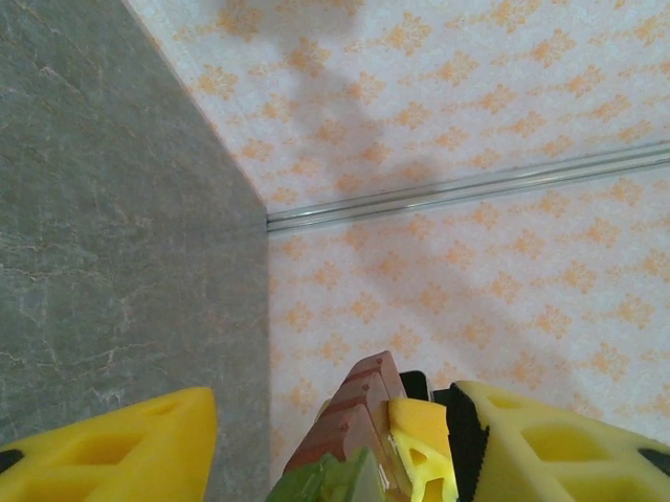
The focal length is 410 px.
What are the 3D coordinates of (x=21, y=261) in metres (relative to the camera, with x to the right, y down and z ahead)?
(-0.191, 0.006, 0.253)

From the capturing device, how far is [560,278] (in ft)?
2.298

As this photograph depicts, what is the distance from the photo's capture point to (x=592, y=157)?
739mm

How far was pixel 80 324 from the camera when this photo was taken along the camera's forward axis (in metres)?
0.291

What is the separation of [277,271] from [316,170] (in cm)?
21.7

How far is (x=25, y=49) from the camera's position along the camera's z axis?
0.282 meters

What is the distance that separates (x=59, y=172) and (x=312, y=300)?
52.9 cm

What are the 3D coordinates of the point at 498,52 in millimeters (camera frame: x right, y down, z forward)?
(218, -258, 528)

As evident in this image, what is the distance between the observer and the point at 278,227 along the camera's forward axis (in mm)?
837

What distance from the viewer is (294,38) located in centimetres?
48.7

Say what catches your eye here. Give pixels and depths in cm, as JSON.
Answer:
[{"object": "strip", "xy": [361, 413], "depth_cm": 12.3}]

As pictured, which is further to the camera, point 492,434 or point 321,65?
point 321,65

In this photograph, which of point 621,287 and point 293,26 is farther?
point 621,287

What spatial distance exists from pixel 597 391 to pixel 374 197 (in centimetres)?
49.0

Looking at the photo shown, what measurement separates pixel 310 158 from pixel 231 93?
0.180 metres

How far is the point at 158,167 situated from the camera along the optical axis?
0.427 metres

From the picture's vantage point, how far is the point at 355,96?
57.7 cm

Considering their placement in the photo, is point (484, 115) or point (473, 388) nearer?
point (473, 388)
